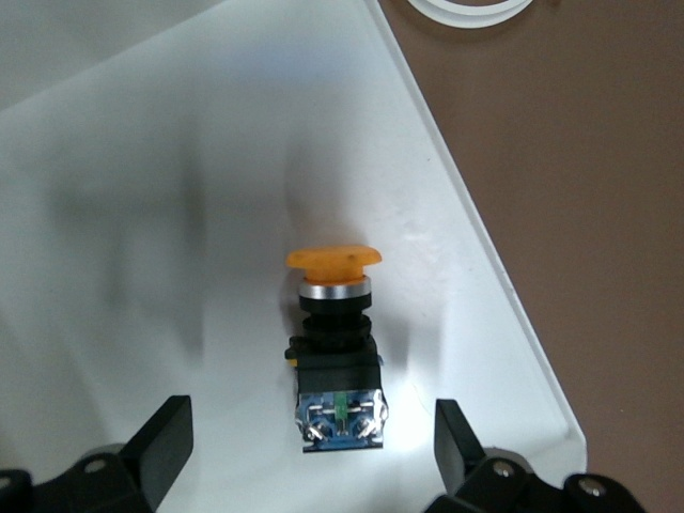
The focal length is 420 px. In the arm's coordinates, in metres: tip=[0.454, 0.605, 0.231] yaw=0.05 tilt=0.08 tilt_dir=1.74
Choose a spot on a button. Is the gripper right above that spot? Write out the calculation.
Button: at (333, 348)
Spot straight below the gripper: (317, 408)
Offset right in the image ≈ 0.007 m
Offset up in the image ≈ 0.025 m
Image right, in the arm's axes = (cos(yaw), sin(yaw)) = (cos(0.05), sin(0.05)) = (0.999, 0.050)
Image up, in the arm's axes = (-sin(yaw), cos(yaw)) = (-0.050, 0.999)
Move = offset right · image right + offset up · image up = 0.007 · (0.999, 0.050) + 0.025 · (-0.050, 0.999) = (0.006, 0.025) m
New position = tip + move = (0.454, 0.605) + (0.006, 0.025) = (0.460, 0.630) m
Distance to move = √(0.006² + 0.025²) = 0.026 m
Lined up (within 0.02 m)? 0.026 ≥ 0.02, so no
